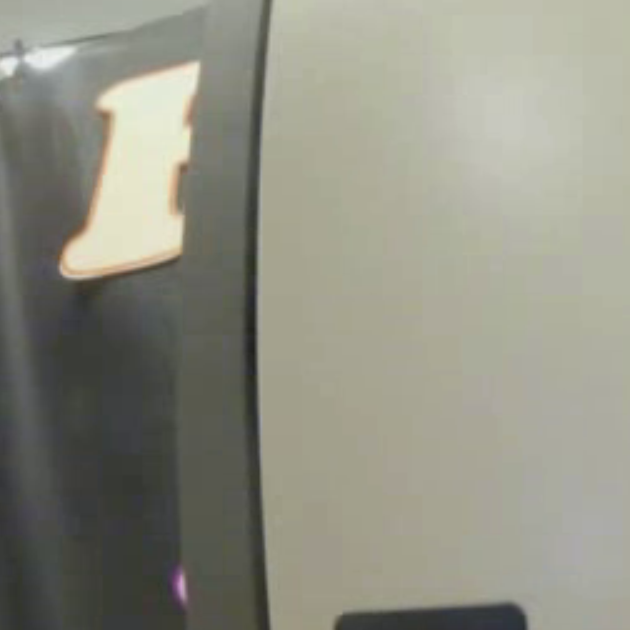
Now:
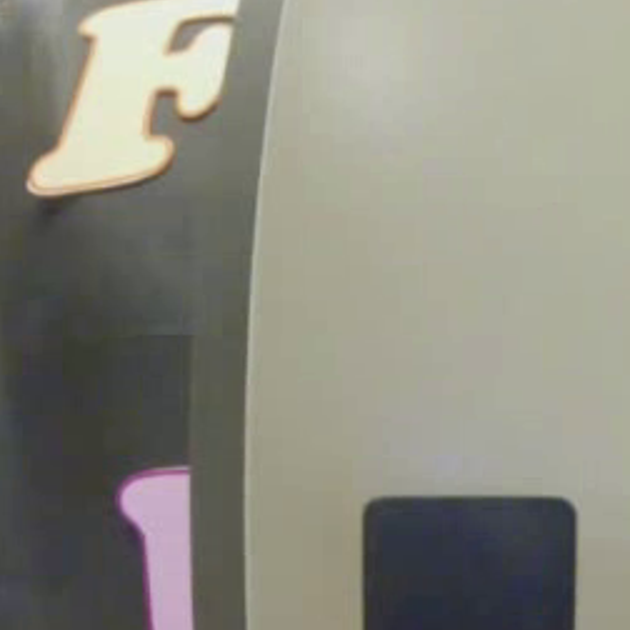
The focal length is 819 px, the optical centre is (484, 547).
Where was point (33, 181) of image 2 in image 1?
[65, 263]
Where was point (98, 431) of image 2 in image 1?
[150, 516]
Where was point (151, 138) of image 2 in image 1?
[174, 215]
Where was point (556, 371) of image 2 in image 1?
[560, 468]
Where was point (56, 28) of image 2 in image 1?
[74, 105]
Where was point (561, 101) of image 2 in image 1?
[543, 168]
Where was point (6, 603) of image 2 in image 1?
out of view
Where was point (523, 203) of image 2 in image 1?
[511, 286]
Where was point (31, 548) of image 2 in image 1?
out of view
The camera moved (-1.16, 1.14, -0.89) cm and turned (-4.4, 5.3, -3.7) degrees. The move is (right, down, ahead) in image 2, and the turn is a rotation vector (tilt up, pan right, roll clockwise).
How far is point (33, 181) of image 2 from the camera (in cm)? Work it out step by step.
In image 1: (65, 263)
Lens distortion: too large to triangulate
Depth ~ 60.6 cm
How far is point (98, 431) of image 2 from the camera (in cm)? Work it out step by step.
In image 1: (150, 516)
Lens distortion: too large to triangulate
Depth ~ 62.2 cm
